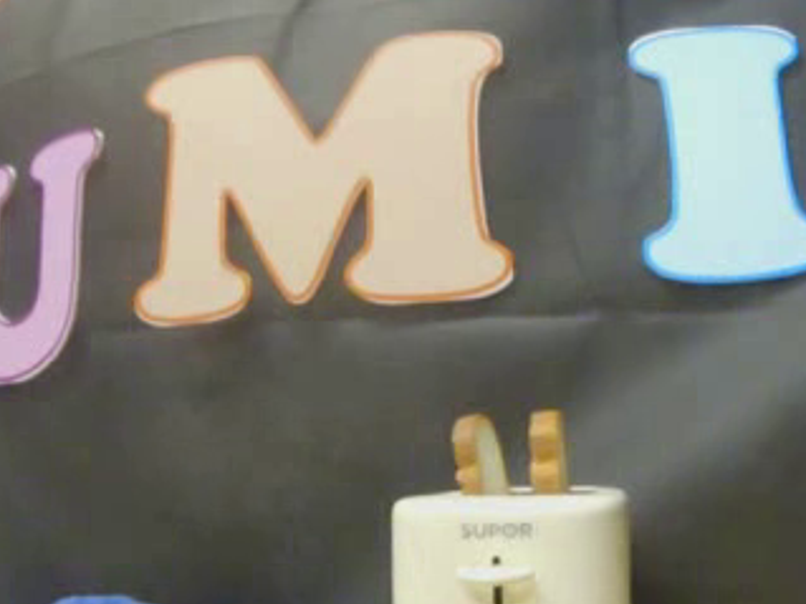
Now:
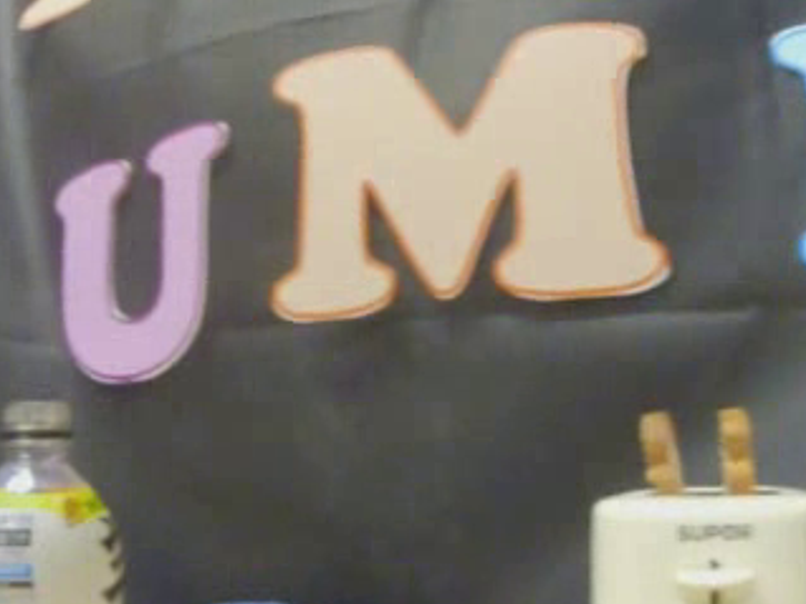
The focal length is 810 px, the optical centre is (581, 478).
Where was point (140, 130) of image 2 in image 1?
[24, 137]
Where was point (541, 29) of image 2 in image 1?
[405, 37]
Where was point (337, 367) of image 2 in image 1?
[196, 369]
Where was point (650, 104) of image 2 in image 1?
[504, 112]
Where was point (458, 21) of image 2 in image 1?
[328, 29]
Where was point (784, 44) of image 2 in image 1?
[641, 50]
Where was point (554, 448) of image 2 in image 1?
[398, 449]
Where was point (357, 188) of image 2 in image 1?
[218, 195]
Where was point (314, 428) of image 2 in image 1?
[175, 428]
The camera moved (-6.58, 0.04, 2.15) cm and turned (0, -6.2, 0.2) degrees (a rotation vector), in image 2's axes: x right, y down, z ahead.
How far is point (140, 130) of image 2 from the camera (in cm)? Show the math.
In image 1: (24, 137)
Lens distortion: too large to triangulate
Depth by eye: about 80.6 cm
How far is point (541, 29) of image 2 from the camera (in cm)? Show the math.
In image 1: (405, 37)
Lens distortion: too large to triangulate
Depth by eye: about 71.5 cm
